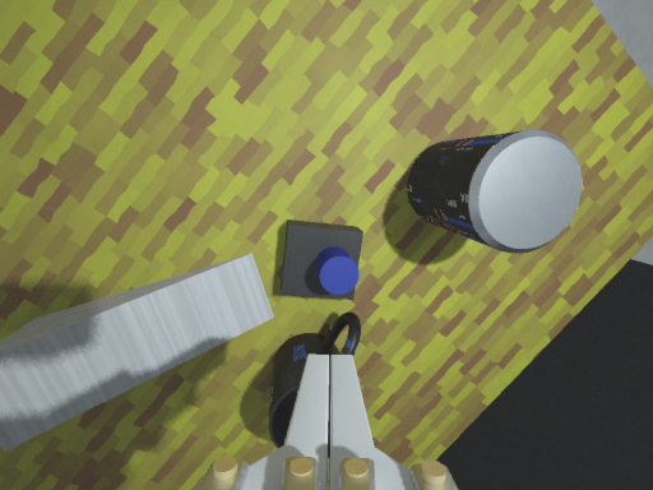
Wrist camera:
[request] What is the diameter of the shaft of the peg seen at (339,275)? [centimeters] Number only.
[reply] 3.0
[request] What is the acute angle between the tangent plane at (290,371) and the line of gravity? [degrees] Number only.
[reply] 1
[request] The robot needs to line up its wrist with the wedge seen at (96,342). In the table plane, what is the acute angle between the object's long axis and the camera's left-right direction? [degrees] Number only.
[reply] 16
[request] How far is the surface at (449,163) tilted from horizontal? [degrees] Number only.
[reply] 90
